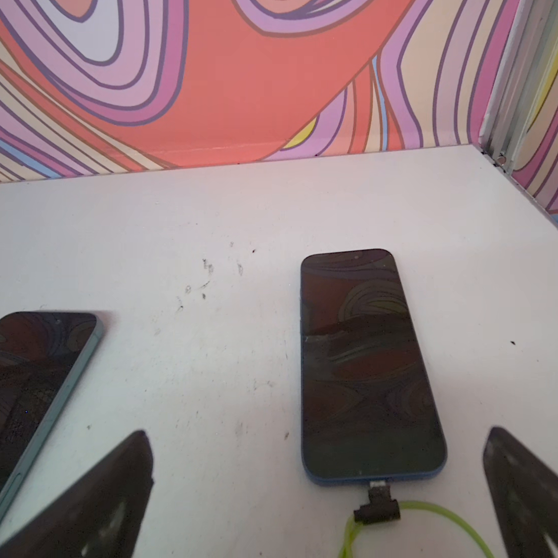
How far should the end effector advance along its axis to be level with the phone near x=372, y=426? Reply in plain English.
=> The phone near x=372, y=426 is 57 millimeters ahead.
Which way, and how far, should the hand shift sideways to be centered on the phone near x=372, y=426? Reply in plain English.
=> Best guess: 26 millimeters to the right.
